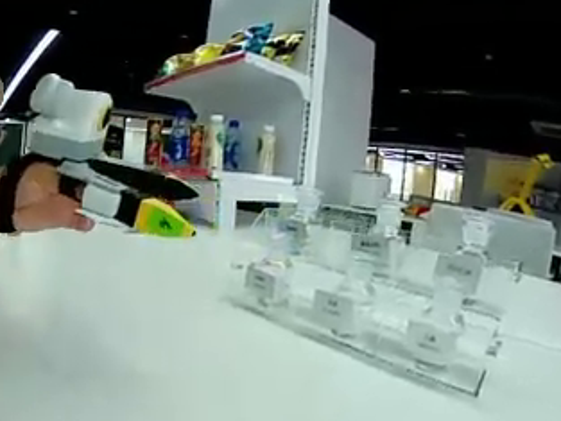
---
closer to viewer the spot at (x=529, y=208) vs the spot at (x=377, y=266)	The spot at (x=377, y=266).
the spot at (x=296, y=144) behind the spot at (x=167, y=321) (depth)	0.917 m.
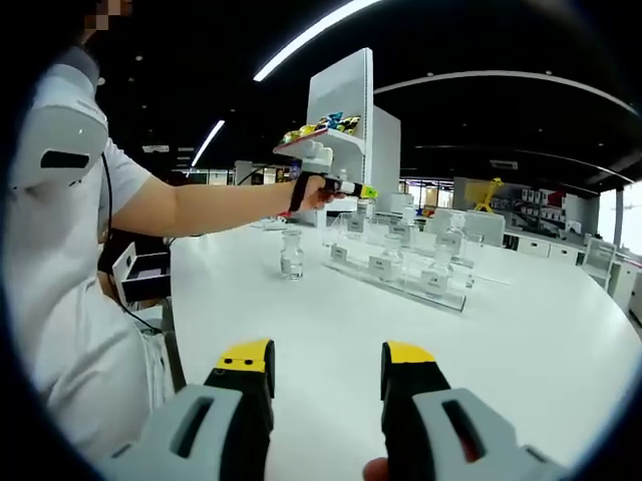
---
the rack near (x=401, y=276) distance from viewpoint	0.372 m.
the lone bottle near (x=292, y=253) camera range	0.399 m.
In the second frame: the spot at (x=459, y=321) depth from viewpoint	0.256 m.
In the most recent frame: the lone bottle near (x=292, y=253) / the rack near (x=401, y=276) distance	0.210 m.
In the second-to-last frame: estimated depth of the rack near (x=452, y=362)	0.303 m.
